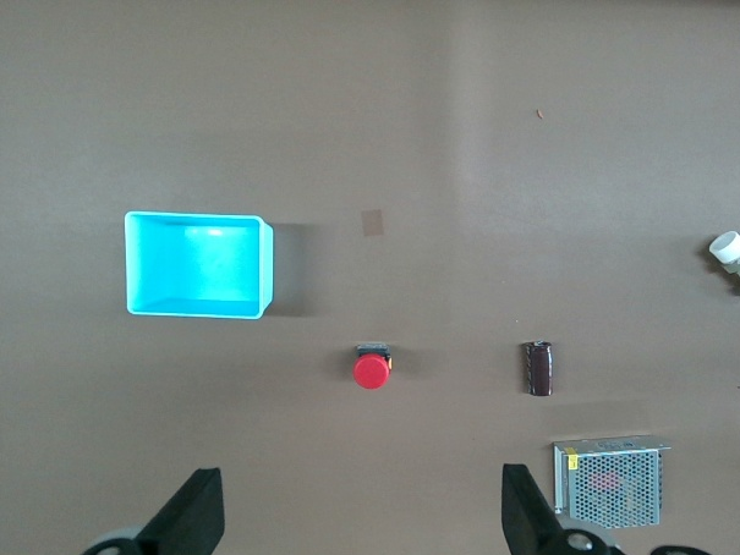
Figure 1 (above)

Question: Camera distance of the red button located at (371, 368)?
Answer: 20.3 inches

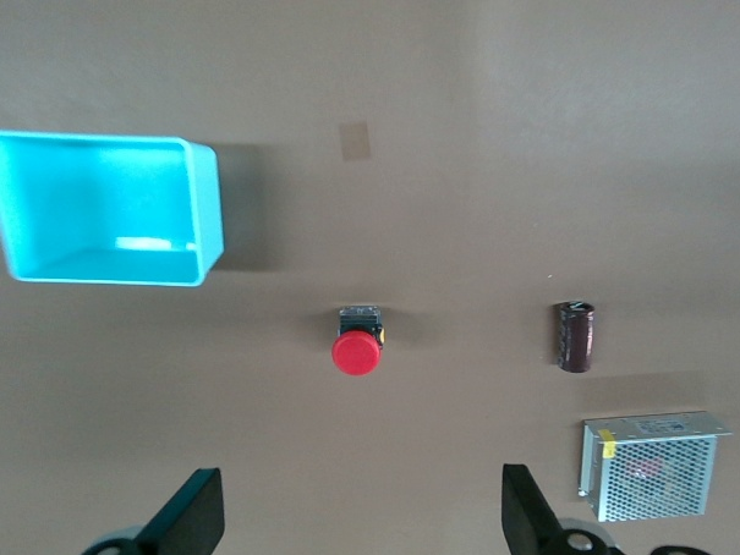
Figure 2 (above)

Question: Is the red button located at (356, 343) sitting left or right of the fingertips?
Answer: left

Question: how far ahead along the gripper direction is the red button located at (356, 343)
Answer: 8.8 inches

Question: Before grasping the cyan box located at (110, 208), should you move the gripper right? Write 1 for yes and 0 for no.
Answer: 0

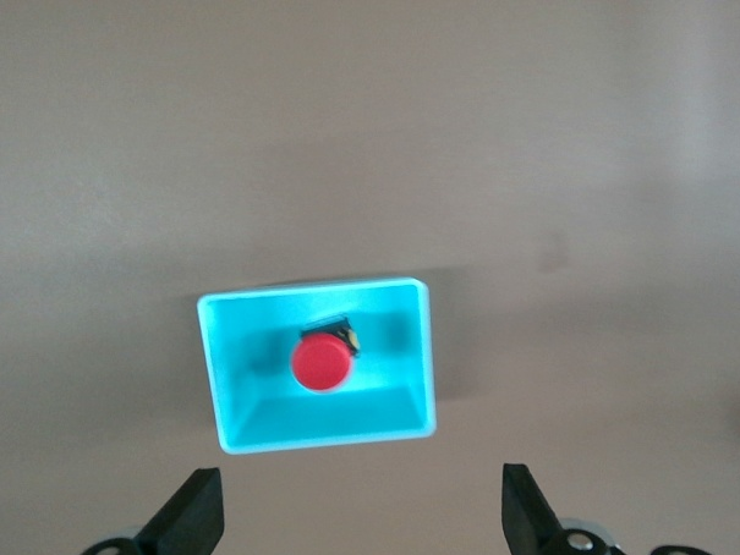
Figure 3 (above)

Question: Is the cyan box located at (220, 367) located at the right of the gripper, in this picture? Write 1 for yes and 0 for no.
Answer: 0

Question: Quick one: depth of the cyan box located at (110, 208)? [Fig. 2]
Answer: 16.3 inches

